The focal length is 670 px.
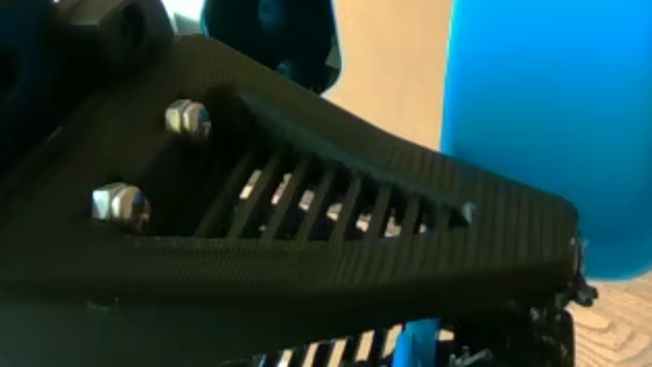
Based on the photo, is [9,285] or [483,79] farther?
[483,79]

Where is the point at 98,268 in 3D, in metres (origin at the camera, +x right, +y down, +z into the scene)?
(-0.025, 0.009, 0.079)

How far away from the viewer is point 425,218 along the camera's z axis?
0.094 m

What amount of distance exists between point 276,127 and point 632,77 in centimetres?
5.4

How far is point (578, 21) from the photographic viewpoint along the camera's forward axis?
3.91 inches

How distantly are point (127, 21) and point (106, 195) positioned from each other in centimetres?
3.9

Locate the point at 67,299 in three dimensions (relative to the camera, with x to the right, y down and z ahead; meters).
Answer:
(-0.028, 0.012, 0.078)

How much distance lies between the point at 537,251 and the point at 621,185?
0.83 inches

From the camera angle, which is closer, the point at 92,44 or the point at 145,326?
the point at 145,326

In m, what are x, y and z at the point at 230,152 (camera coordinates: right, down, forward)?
(-0.015, -0.005, 0.109)

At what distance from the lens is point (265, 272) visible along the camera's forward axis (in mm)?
81

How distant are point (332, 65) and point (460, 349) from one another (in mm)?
101

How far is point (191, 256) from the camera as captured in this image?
0.266 feet

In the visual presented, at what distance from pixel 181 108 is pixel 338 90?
0.804 meters

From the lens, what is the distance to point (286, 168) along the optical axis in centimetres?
10.5

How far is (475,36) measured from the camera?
0.341 ft

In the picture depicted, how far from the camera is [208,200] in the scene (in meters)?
0.103

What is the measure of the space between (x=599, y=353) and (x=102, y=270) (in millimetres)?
574

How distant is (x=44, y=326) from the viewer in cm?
8.0

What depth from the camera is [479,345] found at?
0.336ft
